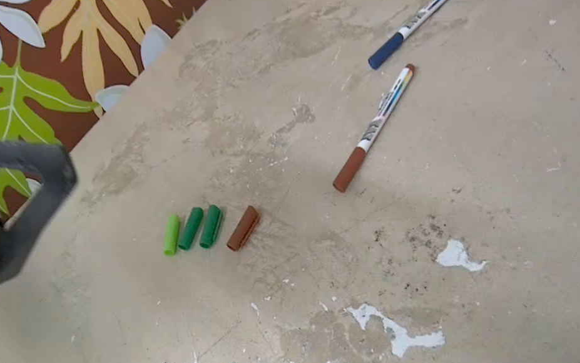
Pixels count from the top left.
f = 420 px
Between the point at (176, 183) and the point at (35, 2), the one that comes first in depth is the point at (176, 183).
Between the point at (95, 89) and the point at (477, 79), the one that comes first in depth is the point at (477, 79).
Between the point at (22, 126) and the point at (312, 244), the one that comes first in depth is the point at (312, 244).
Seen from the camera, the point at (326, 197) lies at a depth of 37.6 cm.
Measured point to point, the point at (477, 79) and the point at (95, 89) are 56.2 cm apart.
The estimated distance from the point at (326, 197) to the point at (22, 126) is 50.0 cm.
